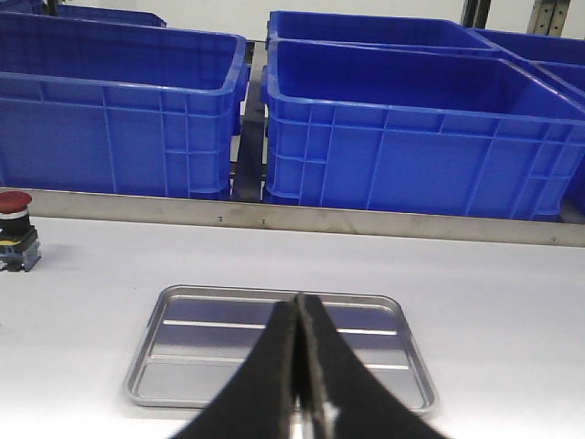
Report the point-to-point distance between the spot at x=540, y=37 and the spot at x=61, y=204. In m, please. about 1.071 m
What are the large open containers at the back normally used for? They are normally used for storing or sorting items.
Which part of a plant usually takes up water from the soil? The roots usually take up water from the soil.
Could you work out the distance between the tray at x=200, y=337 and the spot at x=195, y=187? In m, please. about 0.242 m
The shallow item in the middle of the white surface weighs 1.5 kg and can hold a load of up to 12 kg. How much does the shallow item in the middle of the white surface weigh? It weighs 1.5 kg.
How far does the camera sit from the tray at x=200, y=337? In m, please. about 0.396 m
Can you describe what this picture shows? A shallow grey tray sits in a white surface with large blue bins behind it, a small dark object with a red top at the left, and a blurry dark gripper at the bottom.
